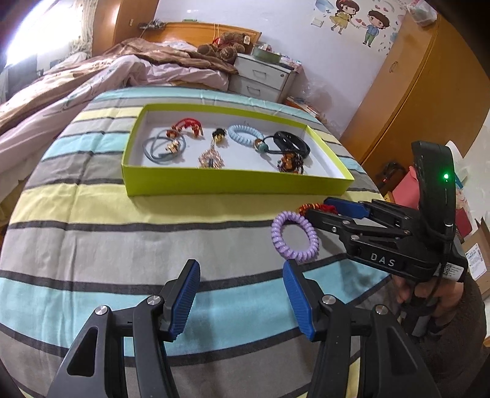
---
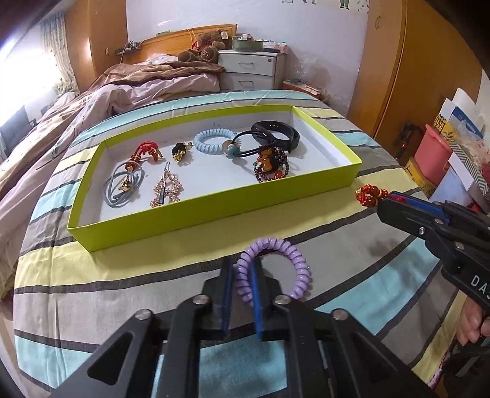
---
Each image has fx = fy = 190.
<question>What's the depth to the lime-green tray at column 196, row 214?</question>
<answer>Along the camera's viewing axis, the lime-green tray at column 196, row 214 is 0.134 metres out.</answer>
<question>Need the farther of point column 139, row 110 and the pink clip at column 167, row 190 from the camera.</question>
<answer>In this photo, of point column 139, row 110 and the pink clip at column 167, row 190, the more distant one is point column 139, row 110.</answer>
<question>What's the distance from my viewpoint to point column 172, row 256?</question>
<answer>The depth of point column 172, row 256 is 0.130 metres.</answer>
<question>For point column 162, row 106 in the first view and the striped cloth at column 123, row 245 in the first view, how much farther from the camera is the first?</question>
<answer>The depth gap between the striped cloth at column 123, row 245 in the first view and the farther point column 162, row 106 in the first view is 0.094 metres.</answer>
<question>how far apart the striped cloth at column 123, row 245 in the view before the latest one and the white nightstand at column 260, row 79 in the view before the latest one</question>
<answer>Measured in 3D, the distance from the striped cloth at column 123, row 245 in the view before the latest one to the white nightstand at column 260, row 79 in the view before the latest one is 1.326 metres.</answer>
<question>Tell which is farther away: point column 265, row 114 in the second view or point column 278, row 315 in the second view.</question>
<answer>Comparing point column 278, row 315 in the second view and point column 265, row 114 in the second view, the more distant object is point column 265, row 114 in the second view.</answer>
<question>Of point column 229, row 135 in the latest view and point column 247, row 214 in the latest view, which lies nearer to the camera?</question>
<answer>Of point column 229, row 135 in the latest view and point column 247, row 214 in the latest view, the one in front from the camera's view is point column 247, row 214 in the latest view.</answer>
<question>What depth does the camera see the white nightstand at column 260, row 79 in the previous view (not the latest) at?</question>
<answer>The photo places the white nightstand at column 260, row 79 in the previous view (not the latest) at a depth of 1.037 metres.</answer>
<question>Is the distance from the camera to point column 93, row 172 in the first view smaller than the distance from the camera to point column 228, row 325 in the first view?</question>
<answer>No.</answer>
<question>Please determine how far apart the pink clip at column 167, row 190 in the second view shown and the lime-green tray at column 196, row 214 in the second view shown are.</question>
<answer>Taking depth into account, the pink clip at column 167, row 190 in the second view shown and the lime-green tray at column 196, row 214 in the second view shown are 0.052 metres apart.</answer>
